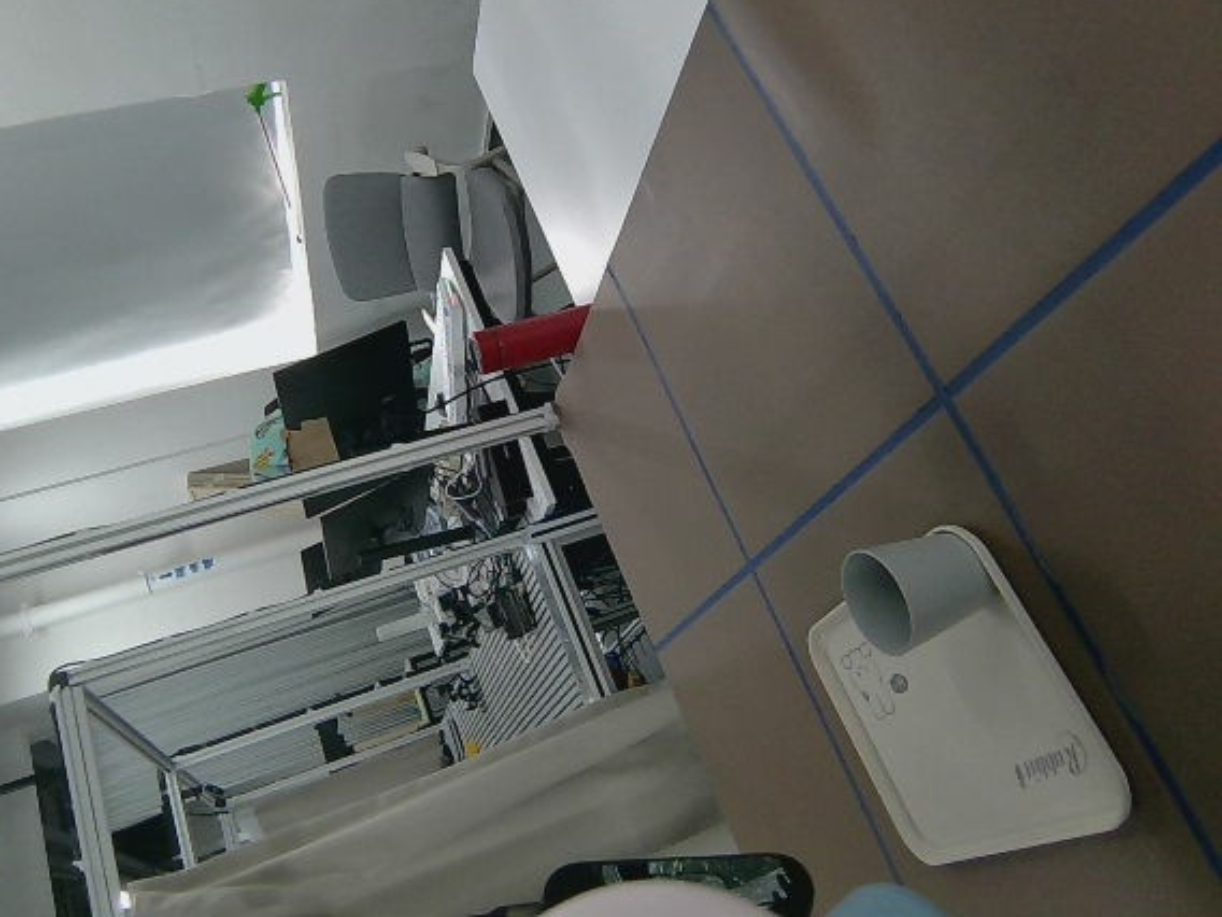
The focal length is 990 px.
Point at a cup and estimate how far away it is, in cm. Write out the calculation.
Location: (908, 588)
Edge pixels: (853, 614), (976, 553)
Span in the image = sqrt((976 - 853)^2 + (614 - 553)^2) = 137 px
Actual span ≈ 9.7 cm
Distance = focal length * actual span / span in the image = 990 * 9.7 / 137 = 70.1 cm
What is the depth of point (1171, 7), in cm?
48.1
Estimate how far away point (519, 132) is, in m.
1.675
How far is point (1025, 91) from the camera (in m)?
0.576
